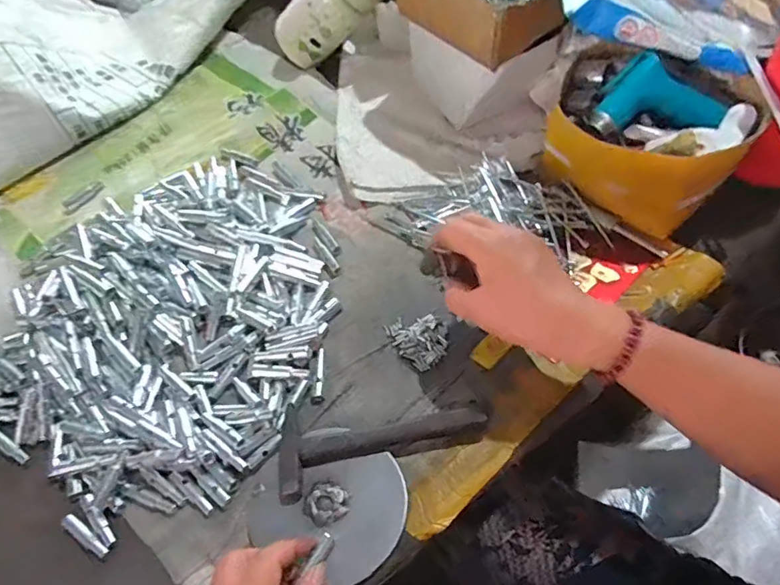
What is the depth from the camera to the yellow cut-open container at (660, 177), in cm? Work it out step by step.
Edge pixels: (570, 64), (731, 174)
True span parallel to the image plane ≈ 18.8 cm
Span in the image = √((731 - 570)² + (174 - 64)²) = 195 px
Focal length ≈ 510 px
Depth = focal length · true span / span in the image = 510 · 18.8 / 195 = 49.2 cm
